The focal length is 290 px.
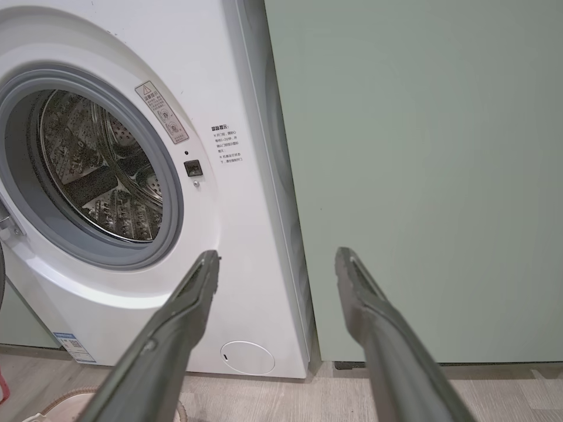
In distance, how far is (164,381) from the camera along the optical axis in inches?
2.33

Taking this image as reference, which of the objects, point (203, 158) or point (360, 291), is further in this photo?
point (203, 158)

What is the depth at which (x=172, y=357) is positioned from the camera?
0.065 m

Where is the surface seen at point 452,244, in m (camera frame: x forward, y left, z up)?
(0.388, -0.230, -0.045)

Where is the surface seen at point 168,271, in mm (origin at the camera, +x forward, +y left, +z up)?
(510, 204, -109)

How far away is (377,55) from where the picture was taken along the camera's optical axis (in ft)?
0.970

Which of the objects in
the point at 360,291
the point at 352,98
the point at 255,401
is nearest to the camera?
the point at 360,291

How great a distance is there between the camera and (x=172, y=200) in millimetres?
433

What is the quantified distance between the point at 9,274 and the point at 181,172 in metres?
0.494

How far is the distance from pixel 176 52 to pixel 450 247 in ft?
1.381

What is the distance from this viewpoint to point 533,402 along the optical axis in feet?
1.621

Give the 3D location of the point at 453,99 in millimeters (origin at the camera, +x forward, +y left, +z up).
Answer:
(306, -184, 119)

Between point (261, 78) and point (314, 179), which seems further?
point (314, 179)

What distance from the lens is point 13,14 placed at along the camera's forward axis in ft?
1.062

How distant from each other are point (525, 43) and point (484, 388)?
580mm

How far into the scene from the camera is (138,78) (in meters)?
0.349

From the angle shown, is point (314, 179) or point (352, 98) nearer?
point (352, 98)

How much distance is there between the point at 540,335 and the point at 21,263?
3.077 ft

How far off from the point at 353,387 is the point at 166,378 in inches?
24.71

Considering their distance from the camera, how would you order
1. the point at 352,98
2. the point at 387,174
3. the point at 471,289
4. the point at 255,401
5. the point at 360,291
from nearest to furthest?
the point at 360,291, the point at 352,98, the point at 387,174, the point at 471,289, the point at 255,401

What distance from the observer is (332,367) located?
2.027ft

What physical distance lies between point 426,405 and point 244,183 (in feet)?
1.121

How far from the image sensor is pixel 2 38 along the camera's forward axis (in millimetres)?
347
